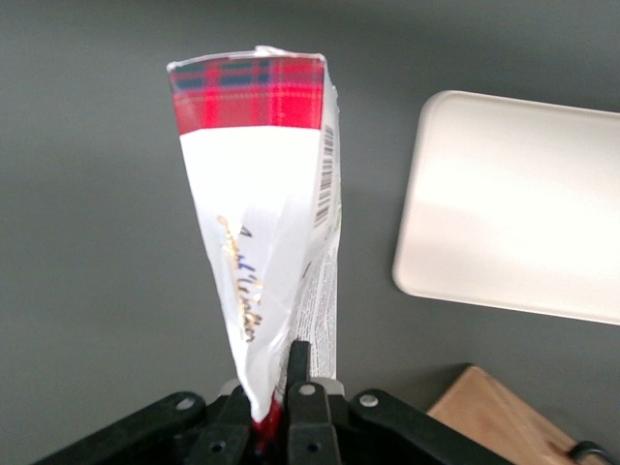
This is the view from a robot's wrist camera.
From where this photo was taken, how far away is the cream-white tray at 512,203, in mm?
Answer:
481mm
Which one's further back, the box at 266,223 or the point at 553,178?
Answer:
the point at 553,178
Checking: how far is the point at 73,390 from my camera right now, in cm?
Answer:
57.9cm
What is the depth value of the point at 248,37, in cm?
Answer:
45.8cm
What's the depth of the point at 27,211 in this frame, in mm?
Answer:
520mm
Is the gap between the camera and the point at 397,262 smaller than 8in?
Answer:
no
